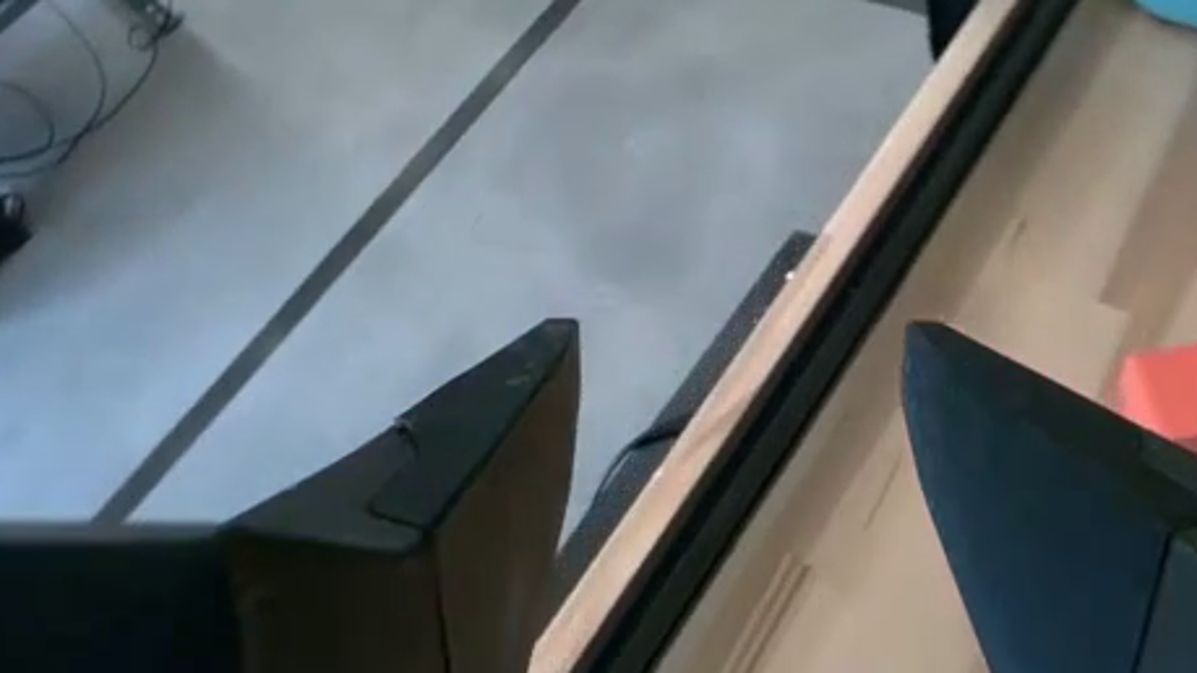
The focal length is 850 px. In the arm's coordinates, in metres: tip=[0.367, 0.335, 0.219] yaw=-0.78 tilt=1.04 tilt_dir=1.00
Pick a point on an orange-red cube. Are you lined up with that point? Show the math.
Orange-red cube: pixel (1180, 387)
Spot straight below the gripper: (945, 669)
Error right in the picture ≈ 0.094 m
Error up in the picture ≈ 0.074 m
Picture right, in the arm's axes = (cos(yaw), sin(yaw)) = (cos(-0.78), sin(-0.78)) = (0.711, -0.703)
Picture up, in the arm's axes = (-sin(yaw), cos(yaw)) = (0.703, 0.711)
Move = error right × picture right + error up × picture up = 0.094 × (0.711, -0.703) + 0.074 × (0.703, 0.711) = (0.119, -0.013) m
Target = tip + move = (0.367, 0.335) + (0.119, -0.013) = (0.486, 0.322) m
Distance to move = √(0.119² + (-0.013)²) = 0.120 m
Lined up (within 0.02 m)? 0.120 ≥ 0.02, so no
